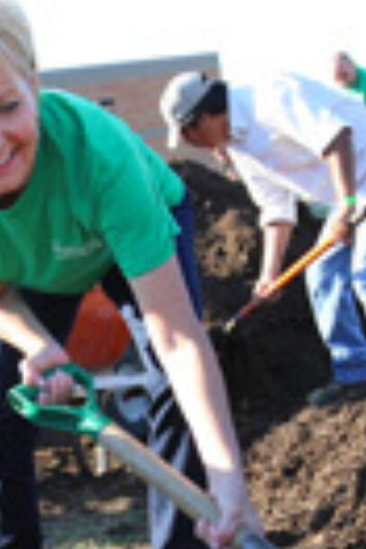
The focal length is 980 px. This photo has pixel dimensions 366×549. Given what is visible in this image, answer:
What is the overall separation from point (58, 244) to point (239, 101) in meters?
2.45

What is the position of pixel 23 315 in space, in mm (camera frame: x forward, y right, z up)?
(2479, -404, -103)

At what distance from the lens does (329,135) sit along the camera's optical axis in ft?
14.8

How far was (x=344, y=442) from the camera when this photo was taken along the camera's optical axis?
4.10m

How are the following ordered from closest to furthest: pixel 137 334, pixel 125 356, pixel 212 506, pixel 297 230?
pixel 212 506
pixel 137 334
pixel 125 356
pixel 297 230

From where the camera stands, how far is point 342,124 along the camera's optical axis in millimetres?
4510

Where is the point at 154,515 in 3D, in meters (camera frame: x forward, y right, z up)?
(2.62, -0.08, -0.65)

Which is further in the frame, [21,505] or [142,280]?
[21,505]

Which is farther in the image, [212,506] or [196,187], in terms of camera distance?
[196,187]

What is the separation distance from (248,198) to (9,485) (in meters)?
6.51

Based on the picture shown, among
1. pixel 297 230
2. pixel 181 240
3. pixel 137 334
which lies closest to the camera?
pixel 181 240

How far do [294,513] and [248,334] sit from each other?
109 inches

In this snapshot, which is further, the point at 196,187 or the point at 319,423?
the point at 196,187

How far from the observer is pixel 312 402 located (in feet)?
16.4

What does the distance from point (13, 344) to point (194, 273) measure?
0.51 metres

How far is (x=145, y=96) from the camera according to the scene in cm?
1937

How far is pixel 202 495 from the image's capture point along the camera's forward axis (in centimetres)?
197

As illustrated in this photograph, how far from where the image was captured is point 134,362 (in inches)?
213

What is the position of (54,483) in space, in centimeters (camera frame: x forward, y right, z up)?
(462, -61, -100)

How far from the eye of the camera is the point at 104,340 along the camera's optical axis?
5023 mm

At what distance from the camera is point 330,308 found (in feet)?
16.8

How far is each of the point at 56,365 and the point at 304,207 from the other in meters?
6.60

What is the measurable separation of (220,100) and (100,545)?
204 centimetres
